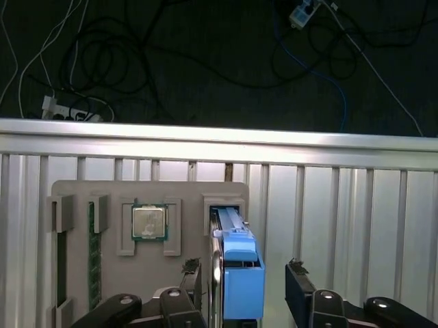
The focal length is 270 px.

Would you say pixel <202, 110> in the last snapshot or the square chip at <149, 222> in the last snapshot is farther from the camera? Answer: pixel <202, 110> in the last snapshot
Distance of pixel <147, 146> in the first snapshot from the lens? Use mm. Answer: 291
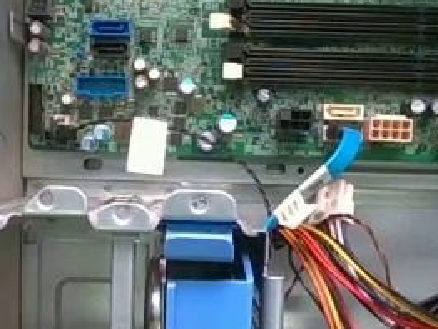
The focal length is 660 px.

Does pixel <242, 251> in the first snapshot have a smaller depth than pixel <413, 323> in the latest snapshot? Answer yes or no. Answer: Yes.
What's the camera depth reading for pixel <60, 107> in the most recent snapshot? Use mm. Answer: 296
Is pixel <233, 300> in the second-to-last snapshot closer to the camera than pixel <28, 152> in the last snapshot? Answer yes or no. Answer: Yes.
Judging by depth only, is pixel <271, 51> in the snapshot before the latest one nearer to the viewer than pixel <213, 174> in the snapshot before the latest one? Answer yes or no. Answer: No.
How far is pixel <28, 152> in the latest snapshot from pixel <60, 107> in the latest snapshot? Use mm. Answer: 26
